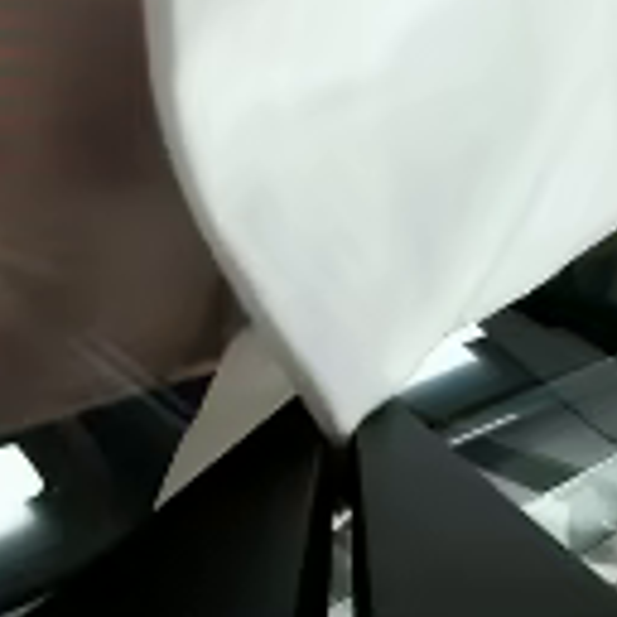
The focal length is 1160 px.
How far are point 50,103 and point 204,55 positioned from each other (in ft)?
0.109

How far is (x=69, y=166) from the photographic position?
219 mm

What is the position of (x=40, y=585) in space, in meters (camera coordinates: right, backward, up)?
(-0.060, -0.265, -0.062)

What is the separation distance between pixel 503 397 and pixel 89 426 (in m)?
0.163

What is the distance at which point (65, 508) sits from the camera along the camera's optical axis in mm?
257

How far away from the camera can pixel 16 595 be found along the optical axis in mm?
259

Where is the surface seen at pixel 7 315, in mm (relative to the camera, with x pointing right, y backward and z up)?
(-58, -224, -1)

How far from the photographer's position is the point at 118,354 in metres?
0.248

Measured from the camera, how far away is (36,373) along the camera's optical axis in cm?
23.5

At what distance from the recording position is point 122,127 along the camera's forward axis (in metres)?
0.222

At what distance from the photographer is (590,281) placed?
37.9 centimetres

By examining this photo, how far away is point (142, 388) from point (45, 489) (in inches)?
1.16

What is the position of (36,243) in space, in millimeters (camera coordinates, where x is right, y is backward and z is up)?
(-52, -221, 12)

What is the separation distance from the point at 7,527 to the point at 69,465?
1.8 centimetres

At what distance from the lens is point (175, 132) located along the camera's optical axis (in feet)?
0.755

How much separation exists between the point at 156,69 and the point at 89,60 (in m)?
0.016

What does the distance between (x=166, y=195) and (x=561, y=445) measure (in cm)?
21.9

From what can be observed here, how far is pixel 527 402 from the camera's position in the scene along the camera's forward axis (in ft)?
1.256
